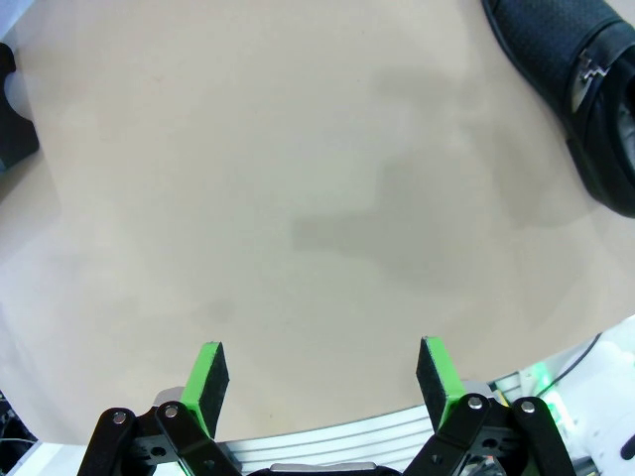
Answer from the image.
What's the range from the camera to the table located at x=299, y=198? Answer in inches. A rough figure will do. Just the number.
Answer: 11
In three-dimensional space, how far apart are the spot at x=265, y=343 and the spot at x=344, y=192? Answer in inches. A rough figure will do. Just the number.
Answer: 6
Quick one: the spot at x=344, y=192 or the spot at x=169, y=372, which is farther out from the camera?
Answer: spot at x=169, y=372
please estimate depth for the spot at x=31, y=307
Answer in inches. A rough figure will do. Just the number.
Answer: 15
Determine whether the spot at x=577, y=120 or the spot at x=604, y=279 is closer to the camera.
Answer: spot at x=577, y=120
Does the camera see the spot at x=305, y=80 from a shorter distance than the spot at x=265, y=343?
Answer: Yes
